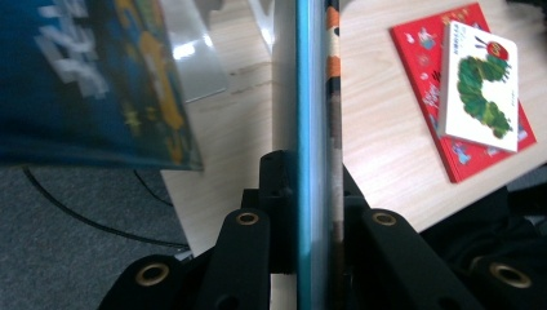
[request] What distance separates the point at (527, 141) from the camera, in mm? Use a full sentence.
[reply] The distance from the camera to the point at (527, 141) is 436 millimetres.
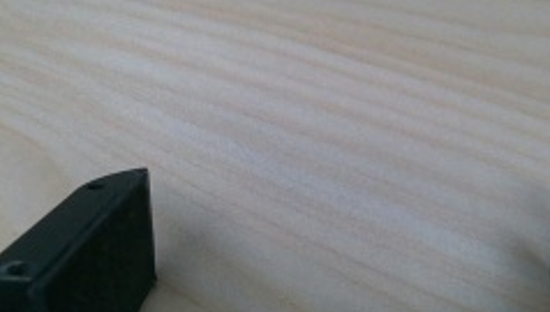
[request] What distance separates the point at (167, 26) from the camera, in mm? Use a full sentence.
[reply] The distance from the camera to the point at (167, 26) is 136 millimetres.
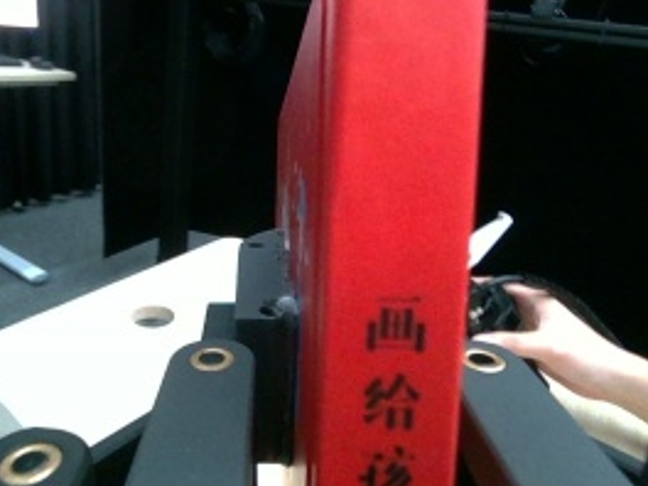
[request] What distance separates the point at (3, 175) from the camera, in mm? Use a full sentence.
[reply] The distance from the camera to the point at (3, 175) is 2240 millimetres.
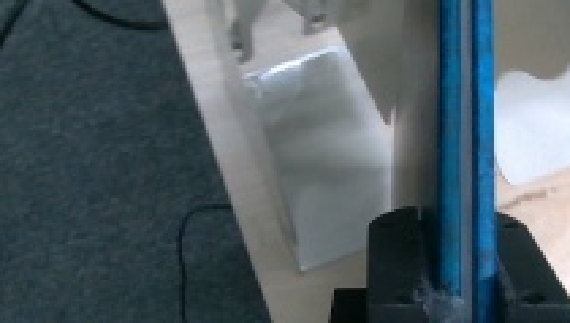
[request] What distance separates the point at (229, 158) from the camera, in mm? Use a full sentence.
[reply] The distance from the camera to the point at (229, 158) is 387 millimetres.
